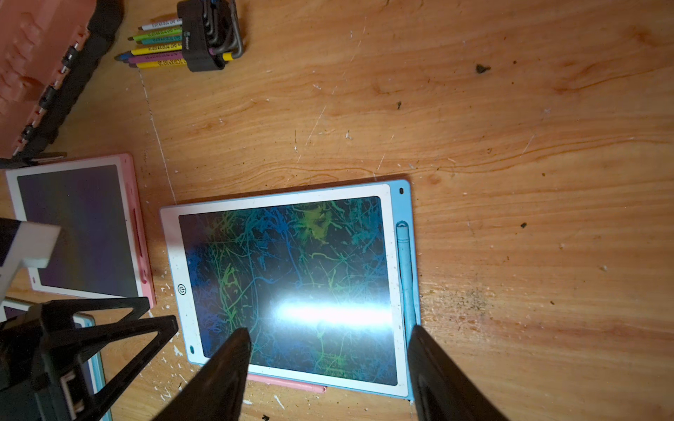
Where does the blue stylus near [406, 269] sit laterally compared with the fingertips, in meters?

Probably 0.063 meters to the right.

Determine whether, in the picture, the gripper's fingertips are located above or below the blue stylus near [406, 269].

The gripper's fingertips appear below the blue stylus near [406, 269] in the picture.

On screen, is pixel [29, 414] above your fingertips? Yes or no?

No.

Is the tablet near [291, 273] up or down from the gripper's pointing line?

It's down in the gripper's frame.

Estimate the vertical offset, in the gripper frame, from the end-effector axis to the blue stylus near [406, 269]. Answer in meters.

Shift 0.046 meters down.

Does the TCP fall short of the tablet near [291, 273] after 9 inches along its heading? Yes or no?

No

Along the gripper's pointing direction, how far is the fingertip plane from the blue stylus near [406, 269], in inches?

3.8 inches or so.

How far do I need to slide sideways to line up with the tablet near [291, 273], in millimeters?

42 millimeters to the left, more or less.

